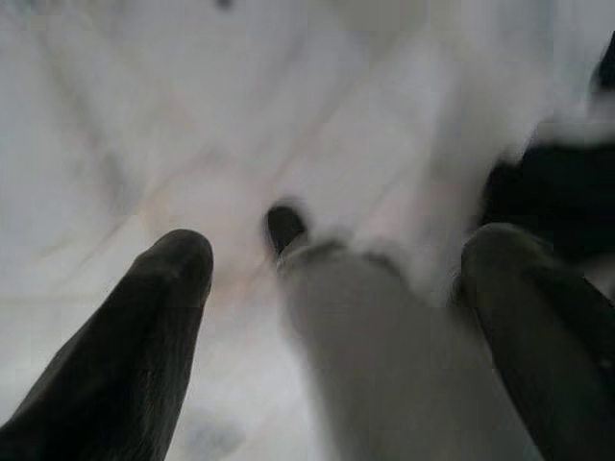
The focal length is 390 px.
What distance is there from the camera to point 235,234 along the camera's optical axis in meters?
0.595

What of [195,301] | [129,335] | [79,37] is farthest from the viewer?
[79,37]

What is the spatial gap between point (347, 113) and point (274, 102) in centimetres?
11.5

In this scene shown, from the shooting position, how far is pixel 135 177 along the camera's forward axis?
0.575 m

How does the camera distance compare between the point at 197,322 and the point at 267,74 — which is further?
the point at 267,74

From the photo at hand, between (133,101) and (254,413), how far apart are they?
0.513 metres

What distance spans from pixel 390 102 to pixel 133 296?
61.2cm

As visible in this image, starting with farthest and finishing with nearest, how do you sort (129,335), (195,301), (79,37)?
(79,37) > (195,301) > (129,335)

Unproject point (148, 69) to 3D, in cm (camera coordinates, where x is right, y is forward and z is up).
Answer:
(-23.5, 57.0, 23.7)

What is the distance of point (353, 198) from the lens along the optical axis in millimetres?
615

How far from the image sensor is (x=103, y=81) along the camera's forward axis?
56.4cm

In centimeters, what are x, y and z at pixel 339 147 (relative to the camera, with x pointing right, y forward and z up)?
(5.1, 60.8, 13.0)

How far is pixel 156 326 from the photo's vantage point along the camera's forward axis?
2.50 inches

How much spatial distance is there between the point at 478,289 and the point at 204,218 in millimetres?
535

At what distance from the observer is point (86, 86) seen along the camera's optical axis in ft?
1.843

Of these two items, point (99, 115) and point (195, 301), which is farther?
point (99, 115)

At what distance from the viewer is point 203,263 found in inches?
3.72

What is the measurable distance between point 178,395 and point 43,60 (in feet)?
2.145

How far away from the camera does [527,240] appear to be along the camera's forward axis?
0.088 meters

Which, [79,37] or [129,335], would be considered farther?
[79,37]

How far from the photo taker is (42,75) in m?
0.555

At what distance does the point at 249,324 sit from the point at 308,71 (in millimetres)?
402

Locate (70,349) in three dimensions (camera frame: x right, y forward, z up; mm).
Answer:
(-35, 57, -18)
